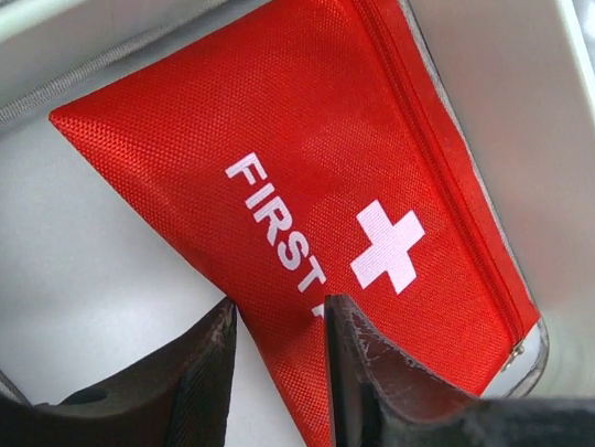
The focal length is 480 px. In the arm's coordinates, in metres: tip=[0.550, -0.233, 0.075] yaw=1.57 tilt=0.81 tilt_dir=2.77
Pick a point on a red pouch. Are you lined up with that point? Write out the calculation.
Red pouch: pixel (277, 142)
Where the gripper would land if lowered vertically: (280, 298)
Gap right in the picture ≈ 0.001 m
Gap up in the picture ≈ 0.051 m
Picture right, in the arm's axes = (cos(yaw), sin(yaw)) = (cos(1.57), sin(1.57)) = (0.001, 1.000)
Picture up, in the arm's axes = (-sin(yaw), cos(yaw)) = (-1.000, 0.001)
Move = gap right * picture right + gap up * picture up = 0.001 * (0.001, 1.000) + 0.051 * (-1.000, 0.001) = (-0.051, 0.001) m
Goal = tip + move = (0.550, -0.233) + (-0.051, 0.001) = (0.499, -0.232) m
Distance to move = sqrt((-0.051)^2 + 0.001^2) = 0.051 m
Lined up (within 0.02 m)? 0.051 >= 0.02, so no
